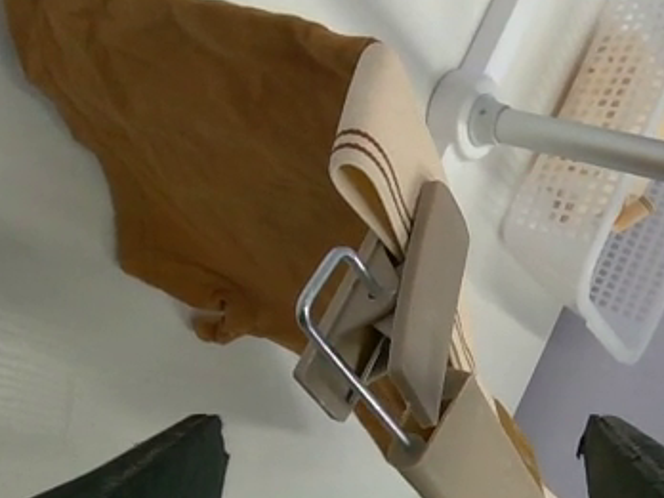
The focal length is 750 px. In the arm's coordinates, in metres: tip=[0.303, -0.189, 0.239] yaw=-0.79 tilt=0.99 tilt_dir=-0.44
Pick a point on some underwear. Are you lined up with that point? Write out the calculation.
Underwear: pixel (199, 126)
Where the gripper would land if it went straight down: (328, 394)
Gap right in the picture ≈ 0.054 m (as if seen from straight overhead; perspective puts the point's pixel left of the landing spot)
Gap up in the picture ≈ 0.026 m
Picture right, in the arm's axes = (cos(yaw), sin(yaw)) = (cos(-0.79), sin(-0.79)) = (0.704, -0.710)
Picture up, in the arm's axes = (-sin(yaw), cos(yaw)) = (0.710, 0.704)
Move = gap right * picture right + gap up * picture up = 0.054 * (0.704, -0.710) + 0.026 * (0.710, 0.704) = (0.056, -0.020) m
Goal = tip + move = (0.303, -0.189) + (0.056, -0.020) = (0.359, -0.209) m
Distance to move = sqrt(0.056^2 + (-0.020)^2) = 0.059 m
Lined up (within 0.02 m)? 0.059 >= 0.02, so no
